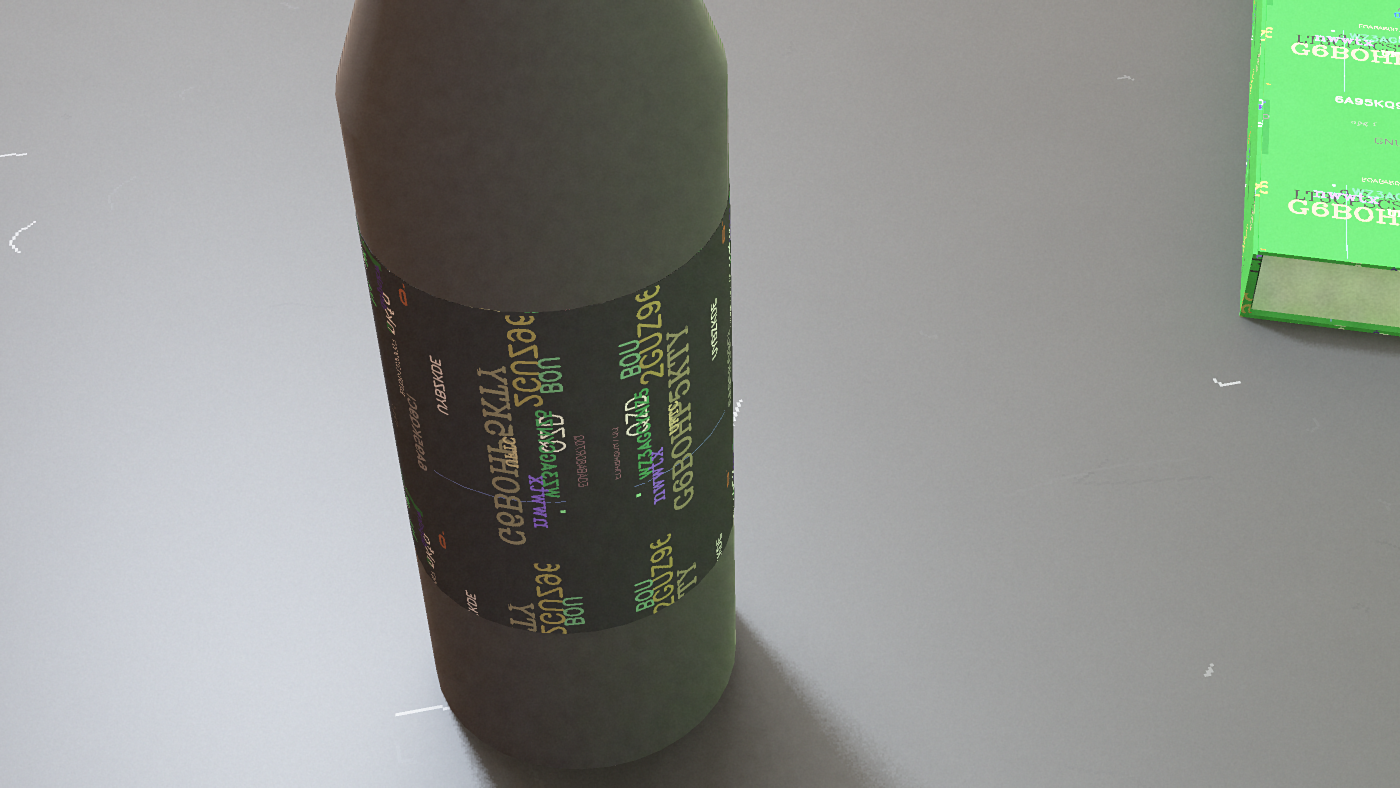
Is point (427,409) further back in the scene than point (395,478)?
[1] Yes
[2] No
[2]
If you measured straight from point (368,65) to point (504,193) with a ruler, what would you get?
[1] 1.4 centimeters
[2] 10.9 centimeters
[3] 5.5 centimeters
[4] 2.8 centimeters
[4]
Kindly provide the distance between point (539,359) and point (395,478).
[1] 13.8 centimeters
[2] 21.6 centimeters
[1]
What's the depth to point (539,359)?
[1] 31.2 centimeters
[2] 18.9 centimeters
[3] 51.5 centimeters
[1]
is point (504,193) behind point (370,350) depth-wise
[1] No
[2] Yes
[1]
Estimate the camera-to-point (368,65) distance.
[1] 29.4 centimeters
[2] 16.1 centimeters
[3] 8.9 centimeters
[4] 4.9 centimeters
[1]
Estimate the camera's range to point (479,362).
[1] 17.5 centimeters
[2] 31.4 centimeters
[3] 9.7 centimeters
[2]
